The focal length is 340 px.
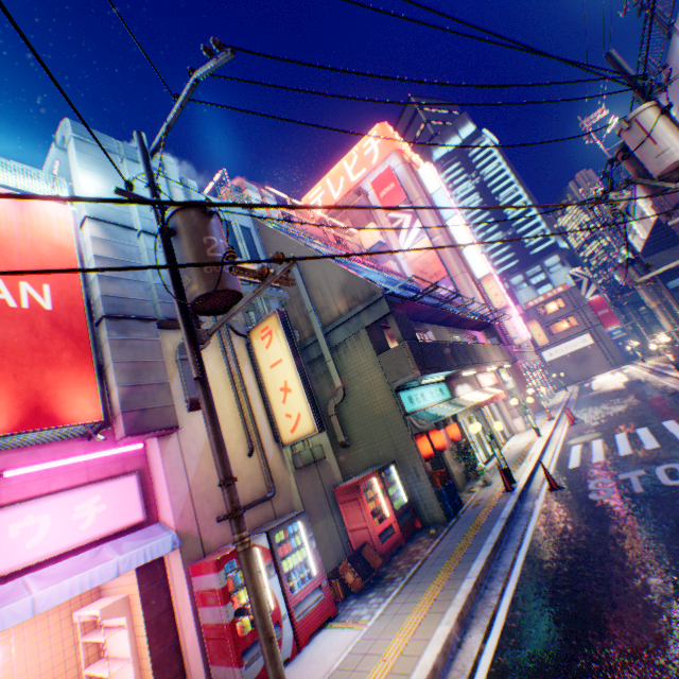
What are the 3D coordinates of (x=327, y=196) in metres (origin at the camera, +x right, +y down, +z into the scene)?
(-1.46, -17.10, 40.69)

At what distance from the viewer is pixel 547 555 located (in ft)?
21.4

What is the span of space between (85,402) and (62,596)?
2.88m

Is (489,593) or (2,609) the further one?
(489,593)

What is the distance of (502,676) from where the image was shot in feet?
13.8

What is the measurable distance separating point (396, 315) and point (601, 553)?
26.0ft

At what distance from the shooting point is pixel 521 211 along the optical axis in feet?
250

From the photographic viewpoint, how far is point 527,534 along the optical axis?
770cm

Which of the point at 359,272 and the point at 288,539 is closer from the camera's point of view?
the point at 288,539

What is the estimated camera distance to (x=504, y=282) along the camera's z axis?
7794 cm

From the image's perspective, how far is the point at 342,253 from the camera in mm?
21469

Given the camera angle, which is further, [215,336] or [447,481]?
[447,481]

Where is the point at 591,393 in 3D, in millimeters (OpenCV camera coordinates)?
(20944, 4453, 28219)

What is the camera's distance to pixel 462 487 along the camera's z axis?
13180 mm

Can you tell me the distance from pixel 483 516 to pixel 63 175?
15056 millimetres

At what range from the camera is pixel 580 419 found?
61.2ft

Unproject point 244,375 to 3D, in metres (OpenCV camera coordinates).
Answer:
(-2.60, 0.97, 9.30)

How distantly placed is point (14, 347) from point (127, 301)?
2.07 meters

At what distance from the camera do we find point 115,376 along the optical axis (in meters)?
6.43

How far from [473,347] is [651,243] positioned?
25.1m

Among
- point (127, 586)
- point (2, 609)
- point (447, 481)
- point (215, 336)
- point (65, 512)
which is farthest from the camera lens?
point (447, 481)

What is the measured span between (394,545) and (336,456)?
13.0 feet

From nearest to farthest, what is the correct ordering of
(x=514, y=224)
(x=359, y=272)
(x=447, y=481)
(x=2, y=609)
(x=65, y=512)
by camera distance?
(x=2, y=609), (x=65, y=512), (x=447, y=481), (x=359, y=272), (x=514, y=224)
